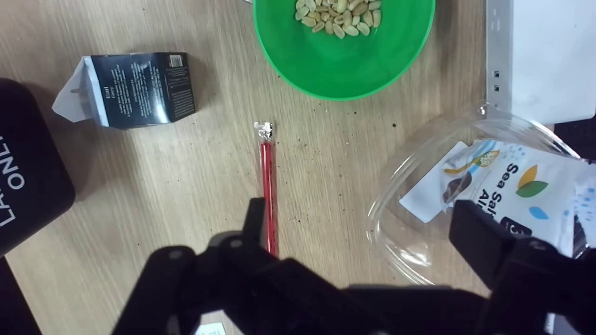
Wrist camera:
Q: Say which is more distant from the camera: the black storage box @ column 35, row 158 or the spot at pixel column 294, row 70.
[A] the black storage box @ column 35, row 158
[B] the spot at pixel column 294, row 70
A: [A]
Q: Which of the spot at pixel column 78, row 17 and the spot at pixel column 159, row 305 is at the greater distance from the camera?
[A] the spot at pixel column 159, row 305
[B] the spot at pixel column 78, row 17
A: [B]
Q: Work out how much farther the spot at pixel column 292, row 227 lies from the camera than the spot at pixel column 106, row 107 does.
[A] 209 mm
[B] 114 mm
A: [B]
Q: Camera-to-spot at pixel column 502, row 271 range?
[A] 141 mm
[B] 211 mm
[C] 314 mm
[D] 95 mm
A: [D]
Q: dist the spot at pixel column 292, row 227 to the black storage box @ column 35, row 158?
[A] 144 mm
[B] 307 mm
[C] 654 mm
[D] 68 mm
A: [B]
